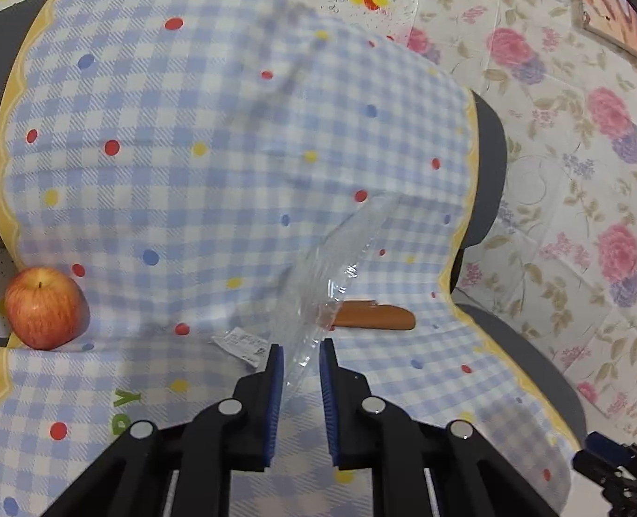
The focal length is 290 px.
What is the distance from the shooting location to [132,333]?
0.23m

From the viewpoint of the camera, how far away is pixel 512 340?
1.172 ft

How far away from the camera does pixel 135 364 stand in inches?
7.22

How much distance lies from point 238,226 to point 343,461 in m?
0.22

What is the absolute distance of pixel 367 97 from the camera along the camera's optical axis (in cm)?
27.3

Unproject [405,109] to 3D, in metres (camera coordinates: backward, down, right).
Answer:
(-0.302, -0.181, 0.107)

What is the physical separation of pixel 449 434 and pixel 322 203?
254mm

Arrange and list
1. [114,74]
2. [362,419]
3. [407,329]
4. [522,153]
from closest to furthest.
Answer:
[362,419], [114,74], [407,329], [522,153]

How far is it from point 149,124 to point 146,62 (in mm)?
56

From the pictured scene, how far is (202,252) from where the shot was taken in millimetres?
240

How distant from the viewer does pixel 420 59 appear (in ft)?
1.02

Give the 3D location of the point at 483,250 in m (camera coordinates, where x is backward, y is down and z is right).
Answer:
(-0.547, -0.024, 0.356)

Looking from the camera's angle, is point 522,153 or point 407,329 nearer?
point 407,329

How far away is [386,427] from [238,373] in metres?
0.18

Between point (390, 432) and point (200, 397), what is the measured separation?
0.16 metres

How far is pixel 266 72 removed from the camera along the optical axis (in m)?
0.20

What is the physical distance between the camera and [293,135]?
0.808ft

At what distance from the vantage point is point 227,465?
0.186ft

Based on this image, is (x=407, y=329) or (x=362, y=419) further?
(x=407, y=329)

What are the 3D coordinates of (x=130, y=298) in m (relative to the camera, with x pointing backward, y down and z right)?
(-0.227, 0.034, -0.177)

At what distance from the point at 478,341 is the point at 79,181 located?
48.2cm

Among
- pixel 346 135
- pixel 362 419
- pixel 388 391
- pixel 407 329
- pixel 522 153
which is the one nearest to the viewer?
pixel 362 419

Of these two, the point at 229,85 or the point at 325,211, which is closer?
the point at 229,85
